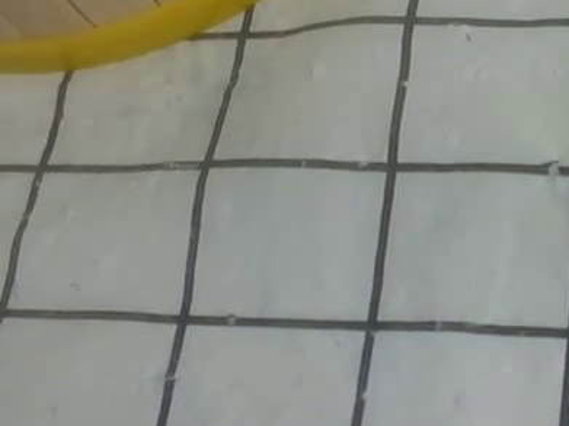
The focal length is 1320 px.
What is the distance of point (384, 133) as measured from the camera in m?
0.326

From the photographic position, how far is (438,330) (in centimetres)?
30.0

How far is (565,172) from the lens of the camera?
0.304 m

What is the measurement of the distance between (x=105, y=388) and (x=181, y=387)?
0.020m

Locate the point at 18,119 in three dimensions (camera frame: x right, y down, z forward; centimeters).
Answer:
(-7.0, -2.5, 37.3)

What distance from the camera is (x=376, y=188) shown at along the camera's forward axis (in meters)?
0.322

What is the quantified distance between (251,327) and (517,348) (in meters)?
0.066

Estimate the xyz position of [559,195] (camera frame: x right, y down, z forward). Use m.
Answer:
(0.064, -0.004, 0.302)

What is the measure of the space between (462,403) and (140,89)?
0.128 metres

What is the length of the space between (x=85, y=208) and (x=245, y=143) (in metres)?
0.045

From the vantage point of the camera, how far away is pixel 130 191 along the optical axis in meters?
0.349

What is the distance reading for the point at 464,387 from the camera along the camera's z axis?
0.293 metres

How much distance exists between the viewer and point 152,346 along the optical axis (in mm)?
328

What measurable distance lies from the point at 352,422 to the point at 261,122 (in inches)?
3.30

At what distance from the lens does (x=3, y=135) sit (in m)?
0.372

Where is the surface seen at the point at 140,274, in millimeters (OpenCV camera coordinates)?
(-35, 15, 337)

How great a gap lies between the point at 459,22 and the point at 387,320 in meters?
0.079

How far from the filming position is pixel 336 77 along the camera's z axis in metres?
0.337
